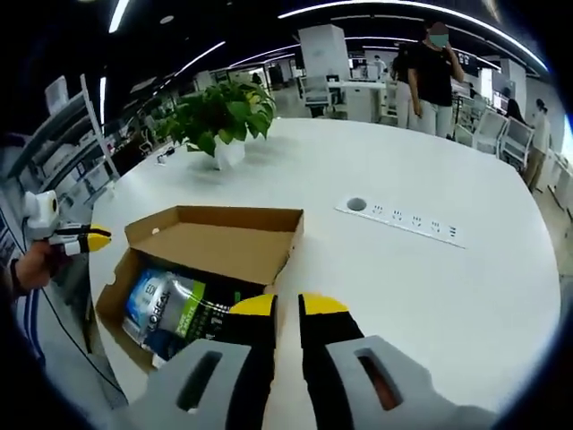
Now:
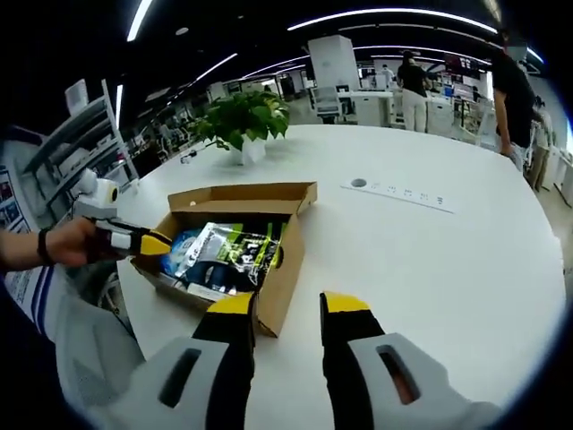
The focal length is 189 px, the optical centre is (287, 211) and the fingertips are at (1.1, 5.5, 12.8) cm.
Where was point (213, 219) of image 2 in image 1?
[176, 268]
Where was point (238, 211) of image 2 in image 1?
[204, 262]
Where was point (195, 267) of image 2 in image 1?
[156, 335]
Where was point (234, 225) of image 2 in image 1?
[196, 284]
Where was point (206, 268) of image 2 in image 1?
[167, 340]
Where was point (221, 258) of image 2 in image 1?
[182, 332]
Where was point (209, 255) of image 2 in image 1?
[169, 323]
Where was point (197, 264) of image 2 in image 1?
[158, 332]
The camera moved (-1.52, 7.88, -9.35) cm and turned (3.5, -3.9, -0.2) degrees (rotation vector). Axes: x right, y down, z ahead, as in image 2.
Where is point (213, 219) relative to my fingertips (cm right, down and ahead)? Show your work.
Match in image 1: (176, 268)
Lens distortion: too large to triangulate
Depth by eye: about 33.0 cm
Right of the camera: about -13.6 cm
Down from the camera: about 1.6 cm
Offset = (right, down, depth) - fingertips = (-13.6, 1.6, 33.0) - (1.1, 5.5, 12.8) = (-14.7, -3.9, 20.2) cm
Between the fingers? no
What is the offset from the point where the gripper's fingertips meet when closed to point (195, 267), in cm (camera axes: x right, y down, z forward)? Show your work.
Match in image 1: (156, 335)
Lens distortion: too large to triangulate
Depth by eye: about 24.8 cm
Right of the camera: about -13.6 cm
Down from the camera: about 8.3 cm
Offset = (right, down, depth) - fingertips = (-13.6, 8.3, 24.8) - (1.1, 5.5, 12.8) = (-14.7, 2.8, 12.0) cm
Between the fingers? no
